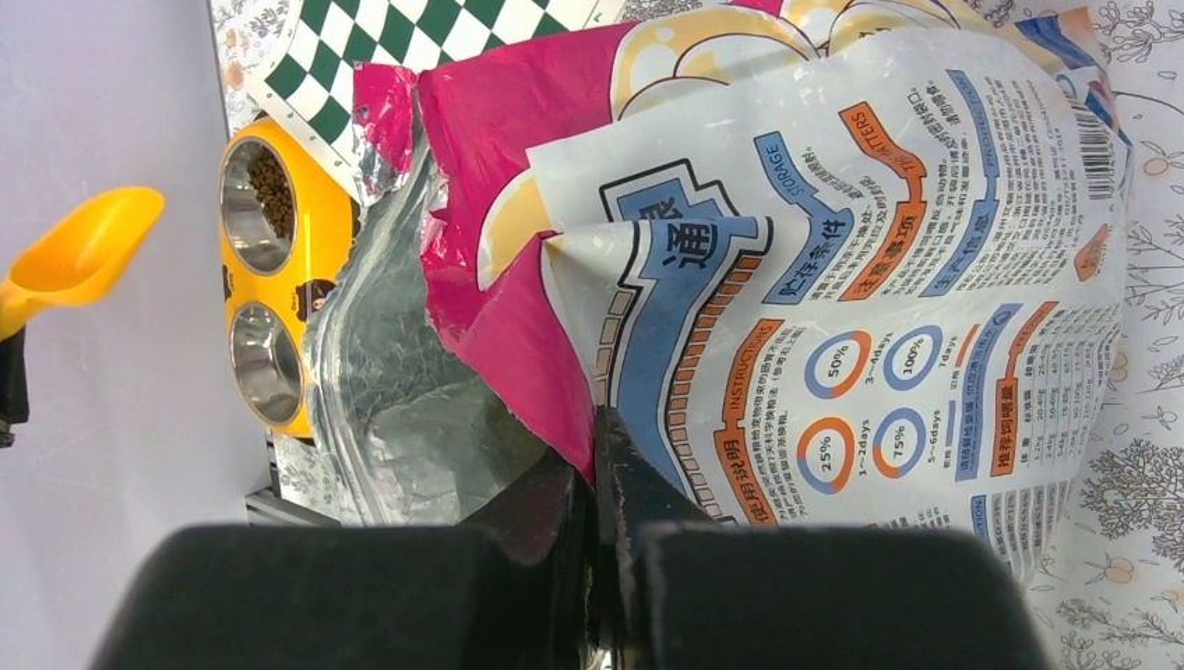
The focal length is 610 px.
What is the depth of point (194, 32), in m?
0.725
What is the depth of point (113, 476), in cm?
69.9
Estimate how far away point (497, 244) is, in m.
0.145
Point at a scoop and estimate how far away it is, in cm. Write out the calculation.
Position in the image: (67, 271)
Endpoints: (50, 230), (105, 295)
Size in pixels = sqrt((105 - 50)**2 + (295 - 230)**2) = 85 px
Physical size ~ 6.6 cm
Depth = focal length * physical size / size in pixels = 610 * 6.6 / 85 = 47.4 cm
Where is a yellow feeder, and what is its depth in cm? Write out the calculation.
Position in the image: (281, 265)
Endpoints: (288, 134), (288, 434)
Size in pixels = 434 - 134 = 300 px
Physical size ~ 31.7 cm
Depth = focal length * physical size / size in pixels = 610 * 31.7 / 300 = 64.5 cm
